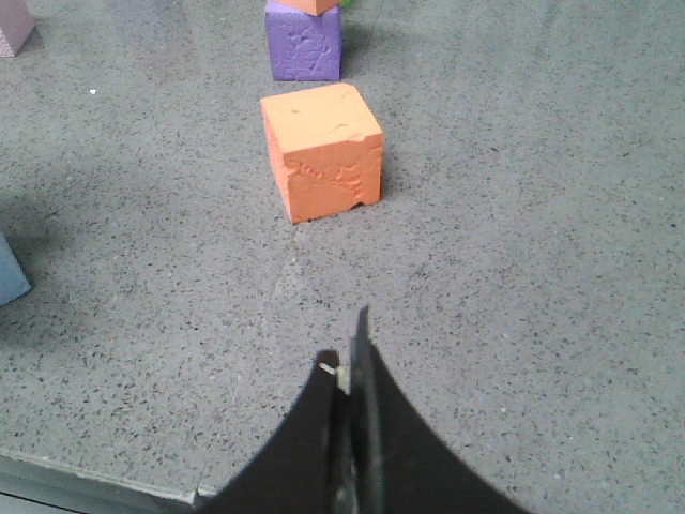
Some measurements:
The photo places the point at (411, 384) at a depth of 27.2 cm.
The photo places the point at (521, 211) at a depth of 35.3 cm.
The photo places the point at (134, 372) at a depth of 28.0 cm.
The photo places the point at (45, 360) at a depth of 28.6 cm.
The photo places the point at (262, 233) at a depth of 34.3 cm.
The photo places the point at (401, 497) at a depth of 6.4 cm.
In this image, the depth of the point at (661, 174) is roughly 37.5 cm.
